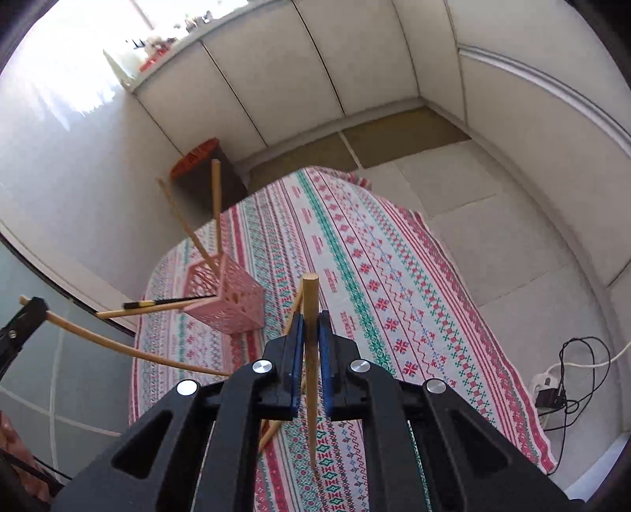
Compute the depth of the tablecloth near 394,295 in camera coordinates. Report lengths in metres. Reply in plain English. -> It's 0.282m away.
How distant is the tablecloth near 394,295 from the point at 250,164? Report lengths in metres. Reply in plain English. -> I'd say 1.112m.
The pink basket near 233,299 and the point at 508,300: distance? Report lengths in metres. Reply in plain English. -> I'd say 0.565m.
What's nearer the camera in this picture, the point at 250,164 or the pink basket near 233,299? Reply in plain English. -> That's the pink basket near 233,299.
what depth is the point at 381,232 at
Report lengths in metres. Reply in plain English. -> Depth: 0.342m.
